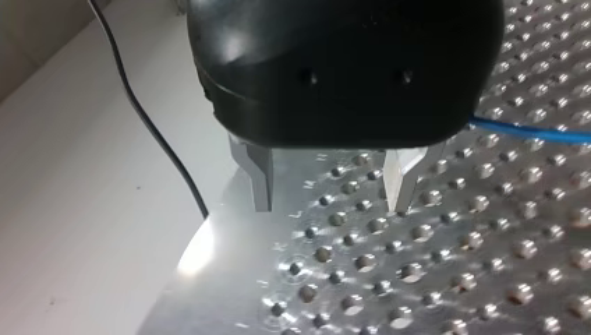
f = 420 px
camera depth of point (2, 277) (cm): 124
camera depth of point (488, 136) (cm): 22
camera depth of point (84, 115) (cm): 175
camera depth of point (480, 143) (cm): 22
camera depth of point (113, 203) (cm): 133
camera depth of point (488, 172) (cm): 20
